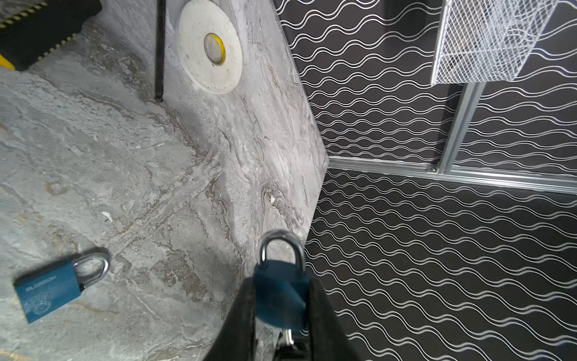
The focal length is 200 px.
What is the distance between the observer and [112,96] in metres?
0.217

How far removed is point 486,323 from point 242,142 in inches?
27.13

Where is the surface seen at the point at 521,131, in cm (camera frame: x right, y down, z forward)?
(59.3, -8.7, 50.2)

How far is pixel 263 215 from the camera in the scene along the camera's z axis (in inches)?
18.91

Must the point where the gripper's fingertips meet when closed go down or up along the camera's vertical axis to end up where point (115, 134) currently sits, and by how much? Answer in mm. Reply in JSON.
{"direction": "up", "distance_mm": 86}

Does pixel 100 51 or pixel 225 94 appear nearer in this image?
pixel 100 51

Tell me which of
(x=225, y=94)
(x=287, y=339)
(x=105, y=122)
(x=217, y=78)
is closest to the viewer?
(x=287, y=339)

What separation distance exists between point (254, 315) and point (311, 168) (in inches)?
24.96

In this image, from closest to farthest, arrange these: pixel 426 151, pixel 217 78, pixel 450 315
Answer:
pixel 217 78 < pixel 450 315 < pixel 426 151

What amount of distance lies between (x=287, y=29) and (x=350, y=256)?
665 mm

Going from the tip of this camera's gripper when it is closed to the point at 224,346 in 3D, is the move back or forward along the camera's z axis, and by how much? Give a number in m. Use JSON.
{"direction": "back", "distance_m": 0.036}

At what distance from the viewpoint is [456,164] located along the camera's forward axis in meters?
0.655

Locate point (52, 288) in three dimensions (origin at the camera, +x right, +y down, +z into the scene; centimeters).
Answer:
(-21.0, 10.2, 18.3)

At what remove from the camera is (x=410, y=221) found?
0.664 metres

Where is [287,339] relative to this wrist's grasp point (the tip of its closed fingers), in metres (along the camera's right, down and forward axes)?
(0.003, 0.025, 0.003)

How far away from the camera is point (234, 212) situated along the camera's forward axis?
1.295 ft

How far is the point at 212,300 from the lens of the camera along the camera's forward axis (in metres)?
0.367

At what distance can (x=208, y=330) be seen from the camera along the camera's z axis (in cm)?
36.7

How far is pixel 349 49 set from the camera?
49.8cm

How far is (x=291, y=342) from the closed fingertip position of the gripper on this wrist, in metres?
0.029

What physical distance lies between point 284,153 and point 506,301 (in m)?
0.631

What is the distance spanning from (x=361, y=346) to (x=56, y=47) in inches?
30.55

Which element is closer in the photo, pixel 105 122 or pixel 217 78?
pixel 105 122

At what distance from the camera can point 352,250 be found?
69.0cm

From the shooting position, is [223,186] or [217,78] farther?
[223,186]

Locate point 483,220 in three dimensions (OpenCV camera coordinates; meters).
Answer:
(0.582, 0.140, 0.586)

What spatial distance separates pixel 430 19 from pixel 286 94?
1.057 ft
